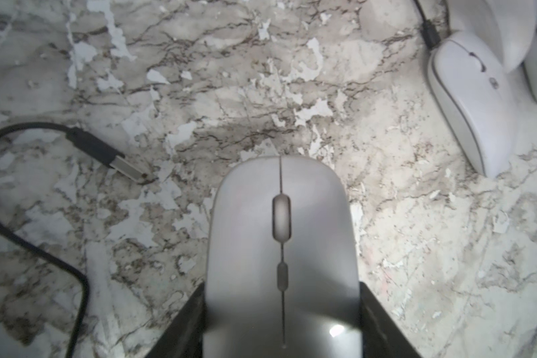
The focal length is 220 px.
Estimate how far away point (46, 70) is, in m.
0.096
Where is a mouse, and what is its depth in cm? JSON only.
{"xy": [469, 81], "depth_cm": 15.5}
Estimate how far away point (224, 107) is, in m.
0.121
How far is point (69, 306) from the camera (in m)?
0.097
